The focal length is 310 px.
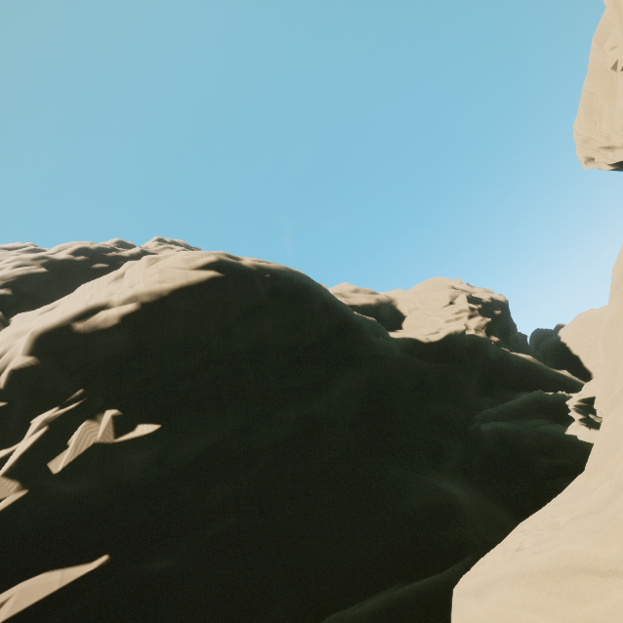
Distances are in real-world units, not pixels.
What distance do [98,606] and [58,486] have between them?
6.35 meters

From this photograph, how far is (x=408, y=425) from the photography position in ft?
95.4

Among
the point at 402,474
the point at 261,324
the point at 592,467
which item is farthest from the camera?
the point at 261,324

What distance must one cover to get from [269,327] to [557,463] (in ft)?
80.8

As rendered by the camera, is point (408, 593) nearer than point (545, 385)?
Yes

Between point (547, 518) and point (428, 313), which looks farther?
point (428, 313)

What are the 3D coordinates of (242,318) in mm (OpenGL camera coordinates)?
(-6116, -654, -27831)

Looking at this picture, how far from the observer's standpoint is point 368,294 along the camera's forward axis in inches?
2839

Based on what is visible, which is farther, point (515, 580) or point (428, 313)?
point (428, 313)

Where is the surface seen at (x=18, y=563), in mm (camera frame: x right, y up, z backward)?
(-13946, -12005, -14866)

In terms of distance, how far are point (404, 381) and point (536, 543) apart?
29.8 metres

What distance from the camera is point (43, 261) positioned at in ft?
135

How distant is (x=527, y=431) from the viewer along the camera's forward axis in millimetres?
25958

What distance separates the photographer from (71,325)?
71.0ft

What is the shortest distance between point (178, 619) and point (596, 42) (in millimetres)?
46153

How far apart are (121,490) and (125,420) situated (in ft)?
12.5

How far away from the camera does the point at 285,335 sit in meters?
30.6

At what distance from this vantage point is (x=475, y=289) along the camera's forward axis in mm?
71605

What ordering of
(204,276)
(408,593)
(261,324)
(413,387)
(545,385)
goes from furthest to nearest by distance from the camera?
1. (545,385)
2. (413,387)
3. (261,324)
4. (204,276)
5. (408,593)

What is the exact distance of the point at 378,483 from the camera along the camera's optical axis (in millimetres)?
22278

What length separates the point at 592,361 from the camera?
160ft

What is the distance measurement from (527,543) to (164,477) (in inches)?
723

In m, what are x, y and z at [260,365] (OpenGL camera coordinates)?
(-4.34, -4.61, -26.56)
